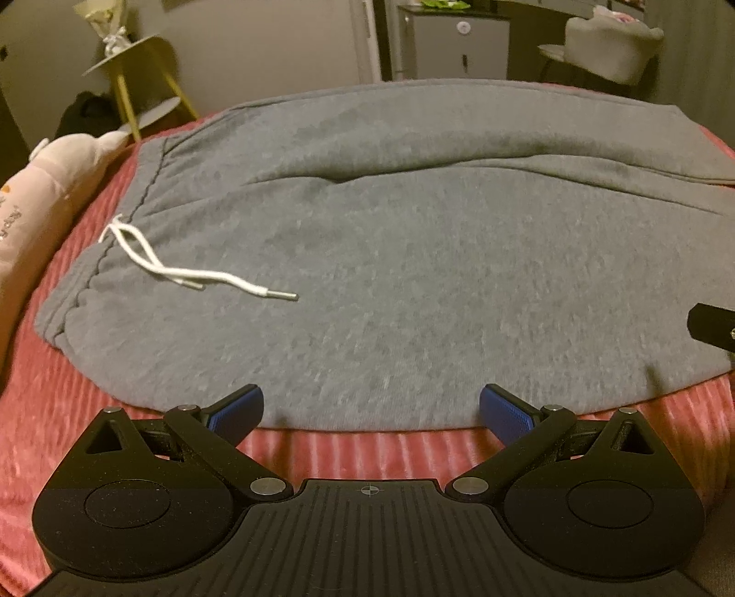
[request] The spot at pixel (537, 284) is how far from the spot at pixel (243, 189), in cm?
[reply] 27.8 centimeters
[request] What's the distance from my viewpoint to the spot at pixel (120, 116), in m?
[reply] I'd estimate 1.233 meters.
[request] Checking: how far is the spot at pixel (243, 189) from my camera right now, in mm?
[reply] Around 309 millimeters.
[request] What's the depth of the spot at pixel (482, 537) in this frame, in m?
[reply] That's 0.048 meters.
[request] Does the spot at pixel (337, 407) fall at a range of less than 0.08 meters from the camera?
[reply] No
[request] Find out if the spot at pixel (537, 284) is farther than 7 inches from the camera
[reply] Yes
